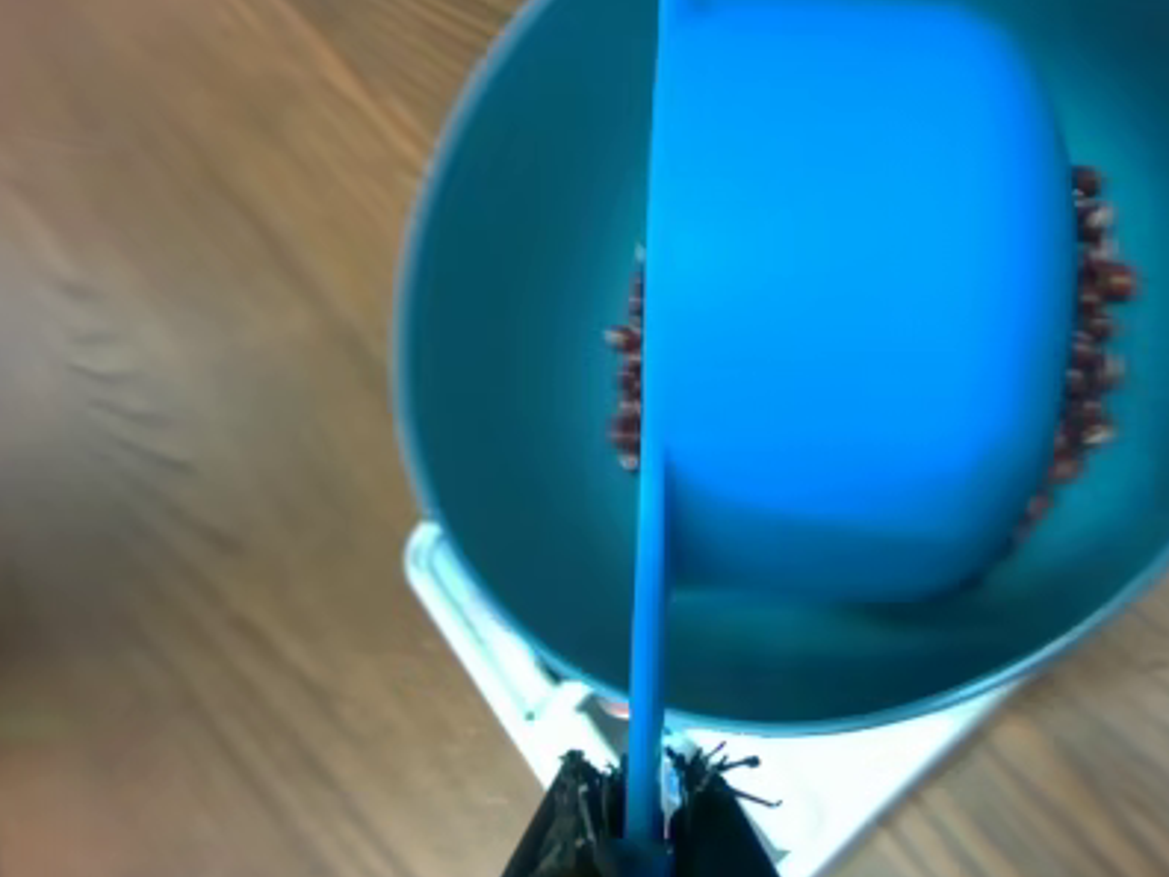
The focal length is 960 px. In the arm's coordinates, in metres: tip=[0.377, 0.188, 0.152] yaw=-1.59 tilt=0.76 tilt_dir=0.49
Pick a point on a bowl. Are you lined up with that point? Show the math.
Bowl: pixel (1152, 28)
Spot straight below the gripper: (925, 743)
Gap right in the image ≈ 0.057 m
Gap up in the image ≈ 0.125 m
Image right, in the arm's axes = (cos(yaw), sin(yaw)) = (cos(-1.59), sin(-1.59)) = (-0.019, -1.000)
Image up, in the arm's axes = (-sin(yaw), cos(yaw)) = (1.000, -0.019)
Move = gap right × image right + gap up × image up = 0.057 × (-0.019, -1.000) + 0.125 × (1.000, -0.019) = (0.124, -0.059) m
New position = tip + move = (0.377, 0.188) + (0.124, -0.059) = (0.501, 0.129) m
Distance to move = √(0.124² + (-0.059)²) = 0.137 m
Lined up (within 0.02 m)? 0.137 ≥ 0.02, so no
